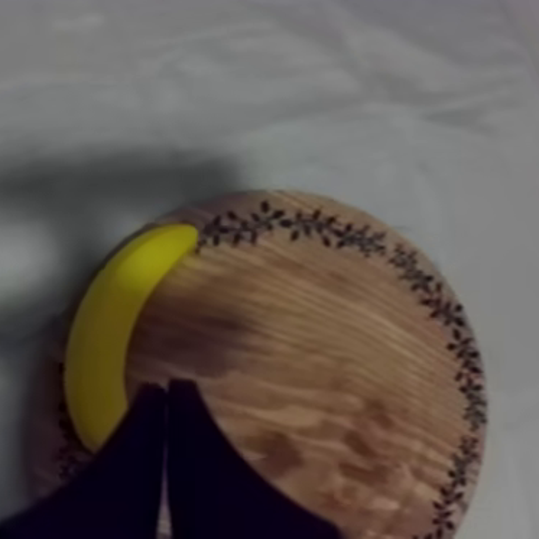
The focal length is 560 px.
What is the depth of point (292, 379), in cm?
34.0
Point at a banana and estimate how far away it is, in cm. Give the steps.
Pixel: (146, 259)
Endpoints: (73, 426), (157, 227)
Span in pixels = sqrt((157 - 73)^2 + (426 - 227)^2) = 216 px
Actual span ≈ 11.8 cm
Distance from the camera = focal length * actual span / span in pixels = 560 * 11.8 / 216 = 30.6 cm
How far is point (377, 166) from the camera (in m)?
0.371
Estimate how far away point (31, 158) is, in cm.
33.5
